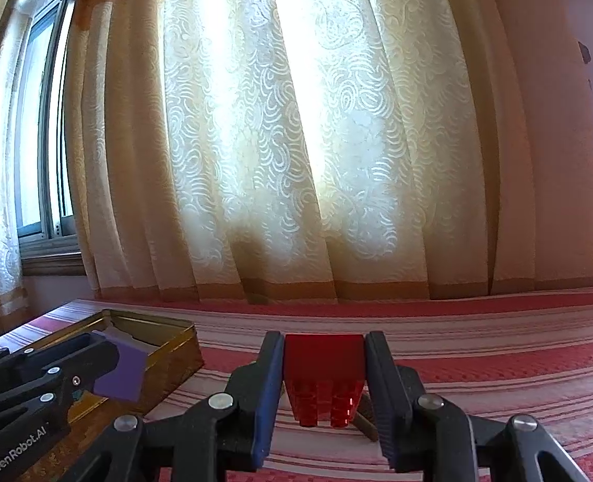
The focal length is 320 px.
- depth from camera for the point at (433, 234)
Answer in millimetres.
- 467 millimeters
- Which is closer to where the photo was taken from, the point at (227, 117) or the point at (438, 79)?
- the point at (438, 79)
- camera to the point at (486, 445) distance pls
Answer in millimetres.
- 55 millimeters
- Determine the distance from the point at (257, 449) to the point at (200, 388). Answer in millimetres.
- 276 millimeters
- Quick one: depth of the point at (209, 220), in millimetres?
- 524 millimeters
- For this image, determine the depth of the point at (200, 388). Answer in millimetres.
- 302 millimeters
